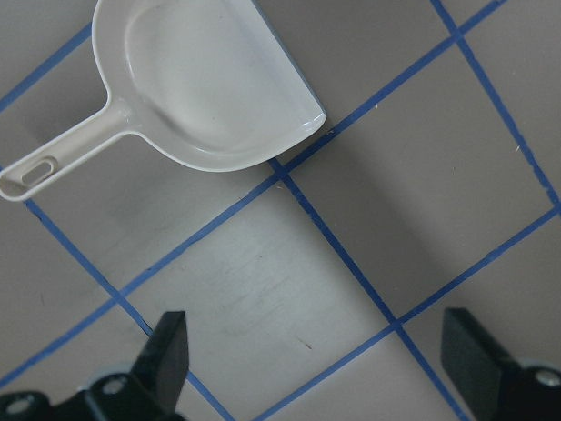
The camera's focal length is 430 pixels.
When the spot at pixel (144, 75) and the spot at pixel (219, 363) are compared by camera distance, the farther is the spot at pixel (219, 363).
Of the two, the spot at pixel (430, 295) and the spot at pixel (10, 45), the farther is the spot at pixel (430, 295).
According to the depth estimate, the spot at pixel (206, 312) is 50.3 centimetres from the camera.
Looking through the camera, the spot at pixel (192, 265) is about 49.0 centimetres away.
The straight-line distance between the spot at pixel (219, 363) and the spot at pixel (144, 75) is 34.1 centimetres.
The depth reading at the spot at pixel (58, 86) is 44.1 centimetres.
